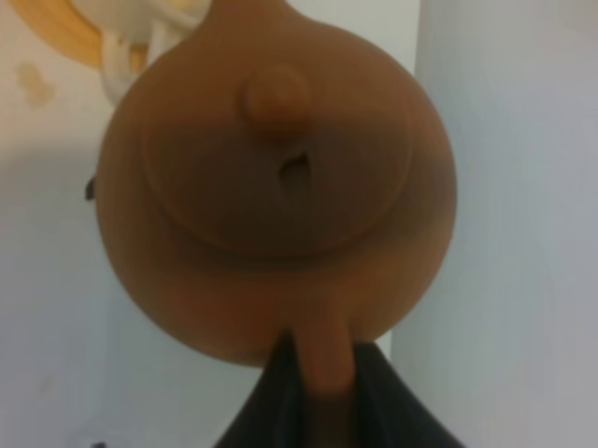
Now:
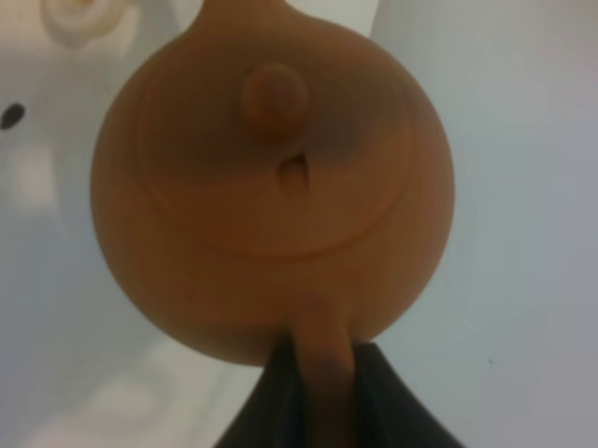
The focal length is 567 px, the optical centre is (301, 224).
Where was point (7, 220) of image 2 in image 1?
[107, 282]
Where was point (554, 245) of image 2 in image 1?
out of view
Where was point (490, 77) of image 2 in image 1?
[553, 47]
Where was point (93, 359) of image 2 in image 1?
[207, 401]
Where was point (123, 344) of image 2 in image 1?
[233, 382]
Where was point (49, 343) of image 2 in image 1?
[164, 390]
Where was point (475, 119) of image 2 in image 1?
[546, 93]
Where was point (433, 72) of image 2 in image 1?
[491, 56]
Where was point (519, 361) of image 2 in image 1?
out of view
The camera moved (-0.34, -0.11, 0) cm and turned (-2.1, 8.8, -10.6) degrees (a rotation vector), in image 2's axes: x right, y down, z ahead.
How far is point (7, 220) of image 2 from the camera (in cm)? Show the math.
Same point in image 1: (107, 282)
Lens distortion: small
Without the rotation = (107, 282) rotated by (2.1, -8.8, 10.6) degrees = (-2, 217)
Parallax in x = -2 - 7 = -9 px, too small to triangulate
Depth by eye ~ 18.2 cm
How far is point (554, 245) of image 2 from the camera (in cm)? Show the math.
Same point in image 1: out of view, so can't triangulate
Depth by eye ~ 33.1 cm
